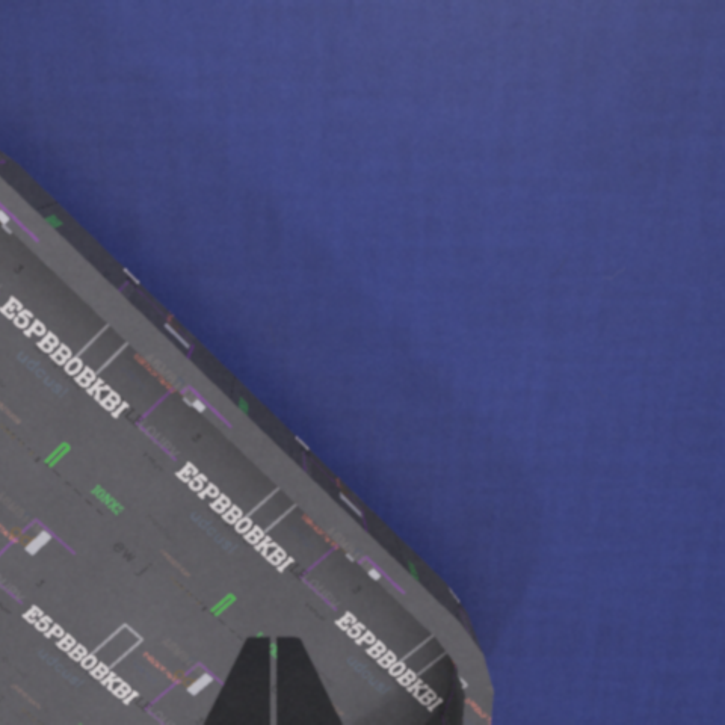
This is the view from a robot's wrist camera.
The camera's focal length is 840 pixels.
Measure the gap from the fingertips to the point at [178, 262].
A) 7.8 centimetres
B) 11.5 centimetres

B

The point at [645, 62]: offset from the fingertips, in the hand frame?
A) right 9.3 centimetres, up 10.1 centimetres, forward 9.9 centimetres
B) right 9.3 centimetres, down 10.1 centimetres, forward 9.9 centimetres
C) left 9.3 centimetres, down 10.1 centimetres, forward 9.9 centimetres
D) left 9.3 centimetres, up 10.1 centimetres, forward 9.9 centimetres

A

